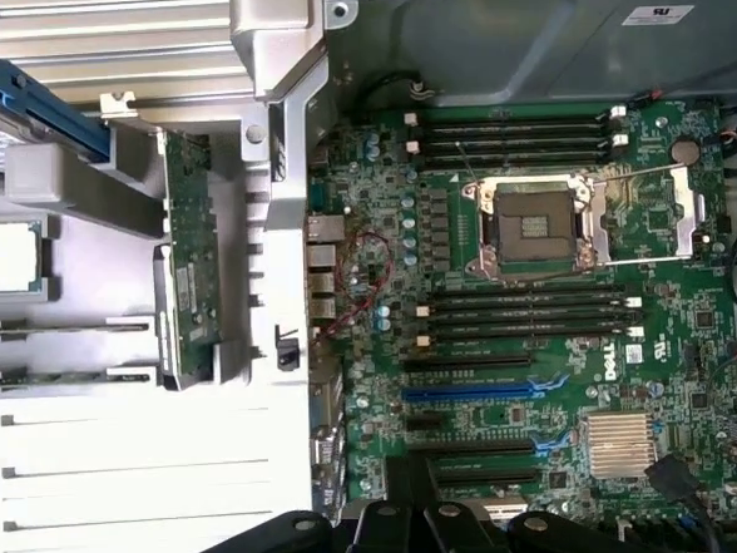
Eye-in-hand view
(1) Distance to the motherboard located at x=671, y=315 exceeds distance to the grey holder located at x=43, y=178 by how much? Use m. Digits only.
Solution: 0.121
(2) How far does the processor socket located at x=533, y=222 lie from the point of view of this shot? Use m. Digits only.
Solution: 0.361
(3) From the grey holder located at x=43, y=178, how far is the motherboard located at x=671, y=315? Use m. Digits only.
Solution: 0.404
(4) Checking: how far is the ram located at x=187, y=246 from my camera right now? Use m. Digits only.
Solution: 0.310
(5) Along the viewing direction, how far away is the surface at x=623, y=309? Use m. Digits only.
Solution: 0.353
